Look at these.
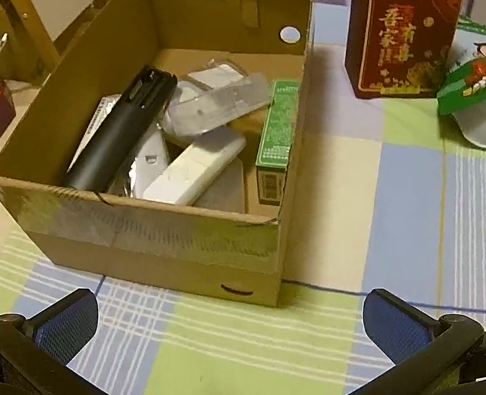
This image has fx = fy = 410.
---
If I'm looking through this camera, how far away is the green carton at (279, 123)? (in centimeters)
approximately 36.0 centimetres
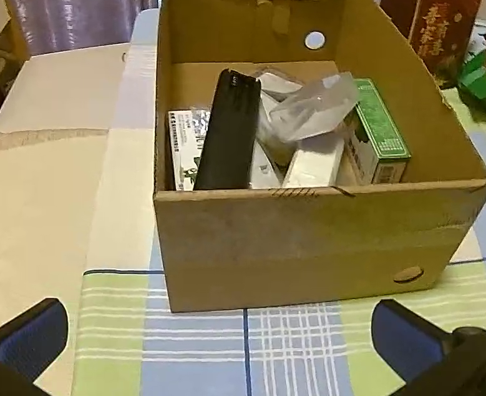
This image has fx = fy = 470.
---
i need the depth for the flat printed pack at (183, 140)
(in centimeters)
approximately 37.7 centimetres
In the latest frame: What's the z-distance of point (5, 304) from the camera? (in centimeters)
approximately 59.8 centimetres
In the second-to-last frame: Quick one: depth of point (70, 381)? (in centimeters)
approximately 6.3 centimetres
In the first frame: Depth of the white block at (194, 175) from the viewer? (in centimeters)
approximately 34.5 centimetres
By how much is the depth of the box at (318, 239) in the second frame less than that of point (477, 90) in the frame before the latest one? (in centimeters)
9.6 centimetres
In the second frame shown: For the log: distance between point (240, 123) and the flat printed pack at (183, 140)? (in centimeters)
approximately 4.9 centimetres
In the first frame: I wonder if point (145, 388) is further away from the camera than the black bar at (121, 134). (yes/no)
no
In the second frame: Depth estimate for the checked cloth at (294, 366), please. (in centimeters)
approximately 30.7 centimetres
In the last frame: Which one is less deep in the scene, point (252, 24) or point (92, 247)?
point (92, 247)
